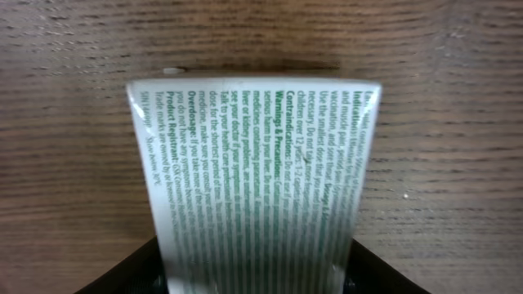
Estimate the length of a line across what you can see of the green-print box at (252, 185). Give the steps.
Physical span ≈ 5.0 cm
Edge pixels: (146, 185), (363, 185)
Span in the image = 363 - 146 = 217 px
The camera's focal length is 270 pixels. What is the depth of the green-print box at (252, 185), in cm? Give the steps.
Depth = focal length * physical span / span in the image = 270 * 5.0 / 217 = 6.2 cm
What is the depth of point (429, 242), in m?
0.101
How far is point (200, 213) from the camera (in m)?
0.063
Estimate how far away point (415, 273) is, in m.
0.107
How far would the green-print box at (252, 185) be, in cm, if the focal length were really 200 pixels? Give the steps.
Depth = focal length * physical span / span in the image = 200 * 5.0 / 217 = 4.6 cm
